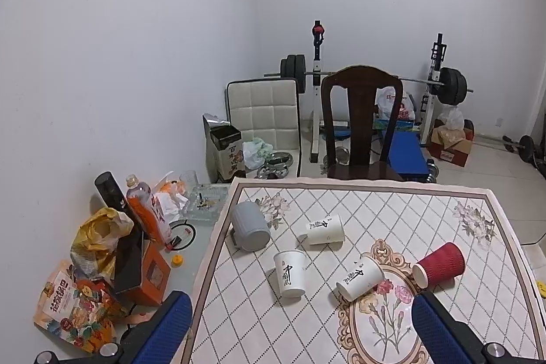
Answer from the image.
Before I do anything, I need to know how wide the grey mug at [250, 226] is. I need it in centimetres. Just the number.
9.6
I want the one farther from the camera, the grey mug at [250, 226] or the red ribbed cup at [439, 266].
grey mug
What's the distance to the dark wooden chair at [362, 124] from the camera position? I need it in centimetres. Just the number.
134.8
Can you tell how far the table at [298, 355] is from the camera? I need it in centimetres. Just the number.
49.7
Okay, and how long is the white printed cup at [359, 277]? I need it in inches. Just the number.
4.1
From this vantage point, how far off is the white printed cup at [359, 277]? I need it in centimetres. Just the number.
55.4
